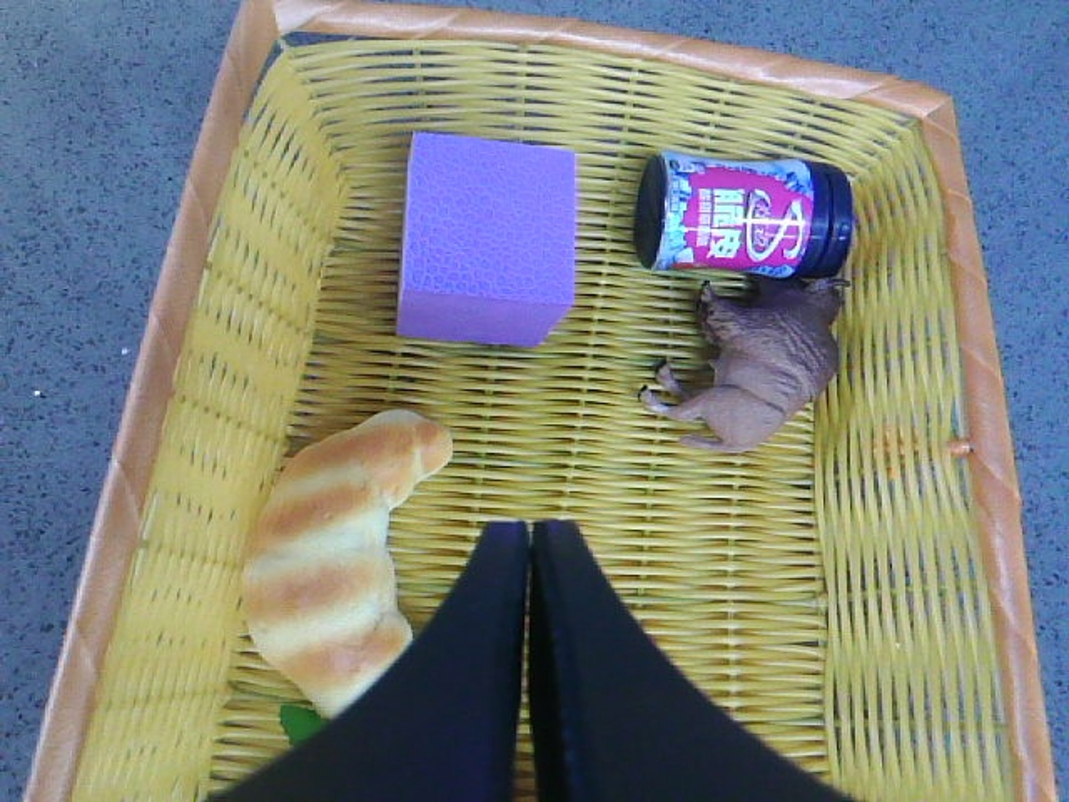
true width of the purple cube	0.059 m.
